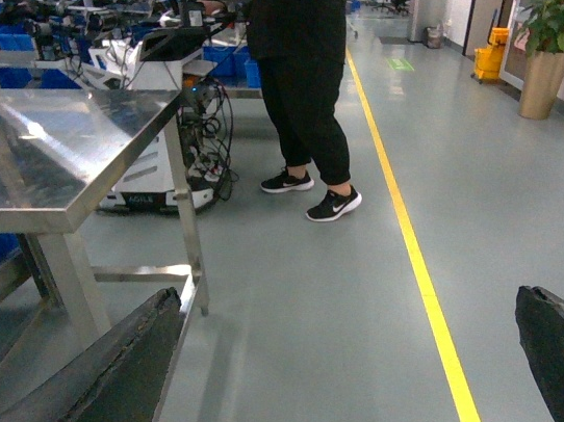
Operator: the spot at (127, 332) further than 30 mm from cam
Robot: Yes.
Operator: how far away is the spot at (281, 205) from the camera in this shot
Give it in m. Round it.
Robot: Its depth is about 2.17 m.
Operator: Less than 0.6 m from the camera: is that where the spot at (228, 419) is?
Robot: No.
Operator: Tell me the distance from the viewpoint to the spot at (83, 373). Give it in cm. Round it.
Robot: 7 cm.
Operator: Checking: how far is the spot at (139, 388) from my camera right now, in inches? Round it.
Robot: It's about 3 in away.
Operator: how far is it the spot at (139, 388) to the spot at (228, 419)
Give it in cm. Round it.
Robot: I get 119 cm.
